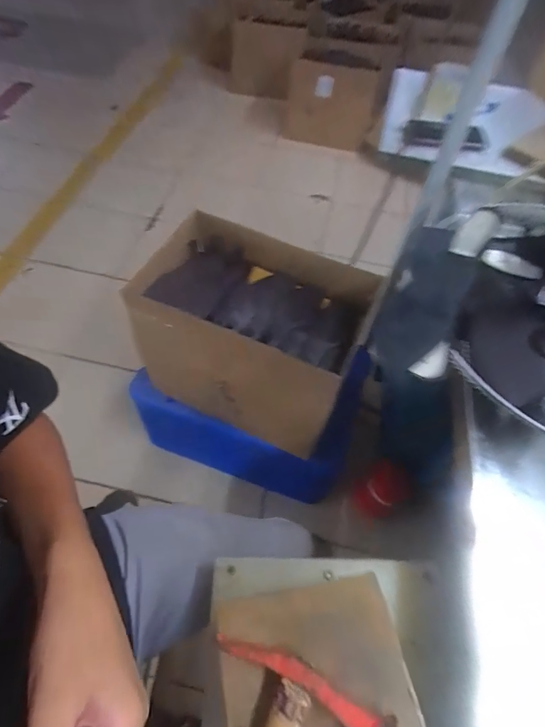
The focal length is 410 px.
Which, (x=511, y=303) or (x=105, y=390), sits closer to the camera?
(x=511, y=303)

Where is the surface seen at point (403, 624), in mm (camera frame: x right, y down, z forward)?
(153, 306, 477)

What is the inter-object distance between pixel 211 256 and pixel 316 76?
1492mm

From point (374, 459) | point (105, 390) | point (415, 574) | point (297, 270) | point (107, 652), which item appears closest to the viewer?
point (107, 652)

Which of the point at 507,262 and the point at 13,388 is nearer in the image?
the point at 13,388

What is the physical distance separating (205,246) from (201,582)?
0.672 meters

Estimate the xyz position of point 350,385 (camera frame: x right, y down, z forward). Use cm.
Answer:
(23.7, 6.7, 123.2)

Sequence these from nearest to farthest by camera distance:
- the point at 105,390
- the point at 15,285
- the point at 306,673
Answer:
the point at 306,673, the point at 105,390, the point at 15,285

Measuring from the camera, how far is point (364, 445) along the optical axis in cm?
130.0

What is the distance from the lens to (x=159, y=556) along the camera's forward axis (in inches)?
20.67

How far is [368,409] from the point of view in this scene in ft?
4.085

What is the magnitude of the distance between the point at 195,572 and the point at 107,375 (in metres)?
1.096

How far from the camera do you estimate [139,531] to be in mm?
549

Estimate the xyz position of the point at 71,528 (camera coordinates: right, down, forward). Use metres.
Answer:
(-0.144, 0.118, 0.291)

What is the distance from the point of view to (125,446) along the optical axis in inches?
63.10

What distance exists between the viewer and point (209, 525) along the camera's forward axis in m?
0.614

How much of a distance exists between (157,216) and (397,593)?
182.2 cm

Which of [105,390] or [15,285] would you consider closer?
[105,390]

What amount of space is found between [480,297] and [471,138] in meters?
0.526

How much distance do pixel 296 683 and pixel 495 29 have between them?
835mm

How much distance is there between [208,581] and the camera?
21.39 inches

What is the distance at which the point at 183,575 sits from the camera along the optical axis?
533mm

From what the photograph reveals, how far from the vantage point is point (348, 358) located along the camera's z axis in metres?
0.726
